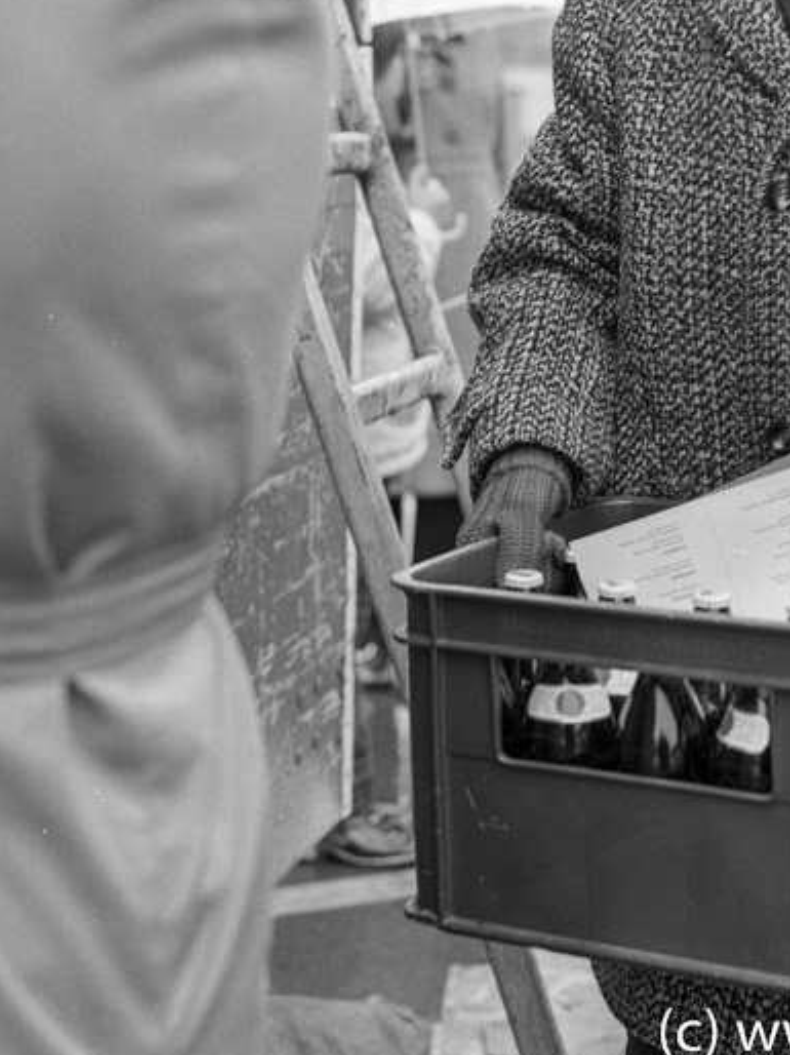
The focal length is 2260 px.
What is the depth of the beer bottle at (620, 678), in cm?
236.9
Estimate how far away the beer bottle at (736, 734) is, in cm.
227.1
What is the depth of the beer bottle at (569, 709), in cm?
232.2
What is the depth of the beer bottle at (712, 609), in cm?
229.3
